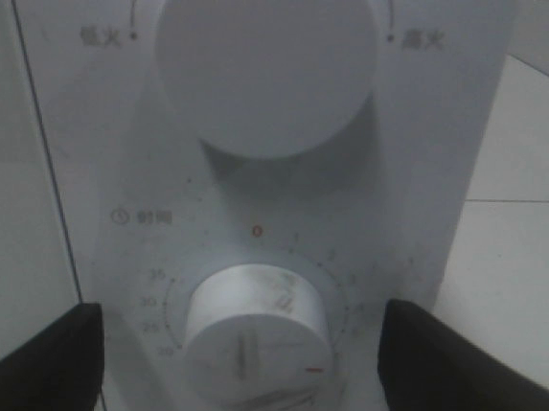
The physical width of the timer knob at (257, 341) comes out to 3.5 cm.
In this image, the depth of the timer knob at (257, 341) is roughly 11.2 cm.
